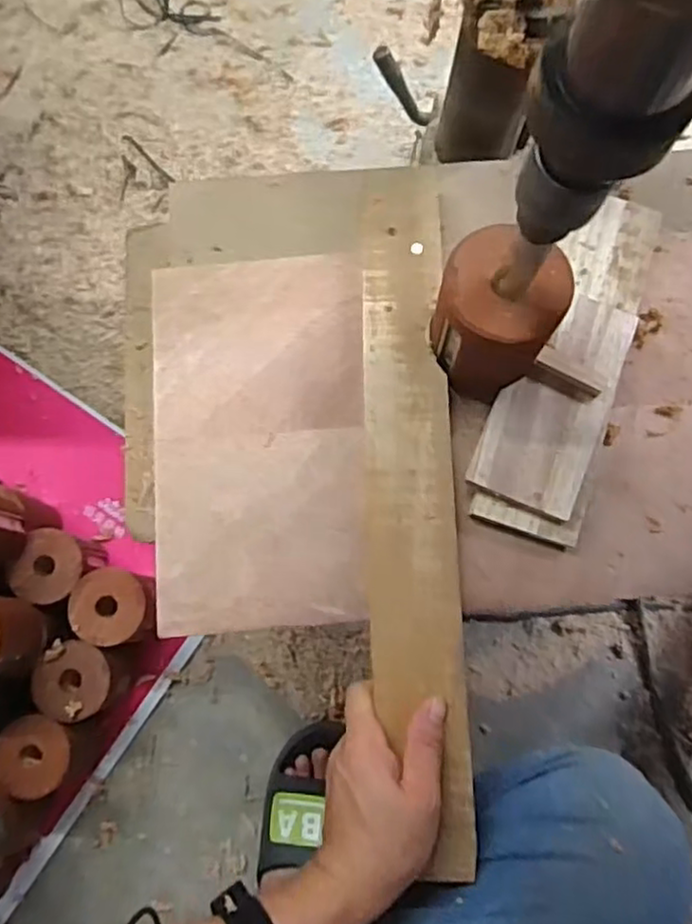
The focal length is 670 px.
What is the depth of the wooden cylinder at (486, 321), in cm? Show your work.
Opposite edges: (556, 246), (477, 401)
Real span ≈ 11.8 cm
Span in the image = √((556 − 477)² + (401 − 246)²) = 174 px
Distance from the camera = focal length × real span ÷ span in the image = 670 × 11.8 ÷ 174 = 45.4 cm
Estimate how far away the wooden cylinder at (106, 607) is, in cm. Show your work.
Opposite edges: (67, 607), (155, 607)
Real span ≈ 9.8 cm
Span in the image = 155 − 67 = 88 px
Distance from the camera = focal length × real span ÷ span in the image = 670 × 9.8 ÷ 88 = 74.6 cm
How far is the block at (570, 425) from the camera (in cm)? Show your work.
Opposite edges: (614, 198), (521, 534)
Real span ≈ 25.8 cm
Span in the image = √((614 − 521)² + (534 − 198)²) = 349 px
Distance from the camera = focal length × real span ÷ span in the image = 670 × 25.8 ÷ 349 = 49.5 cm
